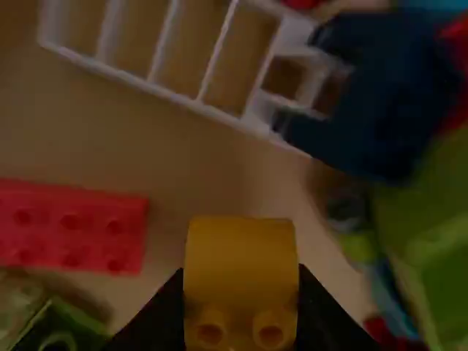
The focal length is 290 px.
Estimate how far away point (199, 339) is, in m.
0.07
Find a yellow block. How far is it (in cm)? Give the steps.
Position in the image: (241, 273)
Endpoints: (183, 283), (297, 283)
Span in pixels = 297 - 183 = 114 px
Actual span ≈ 2.9 cm
Depth = focal length · actual span / span in pixels = 290 · 2.9 / 114 = 7.4 cm
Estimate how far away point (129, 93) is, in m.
0.10
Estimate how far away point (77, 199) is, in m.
0.11
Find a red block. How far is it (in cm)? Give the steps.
Position in the image: (55, 227)
Endpoints: (68, 269), (74, 188)
Span in pixels = √((74 - 68)² + (269 - 188)²) = 81 px
Actual span ≈ 3.3 cm
Depth = focal length · actual span / span in pixels = 290 · 3.3 / 81 = 11.8 cm
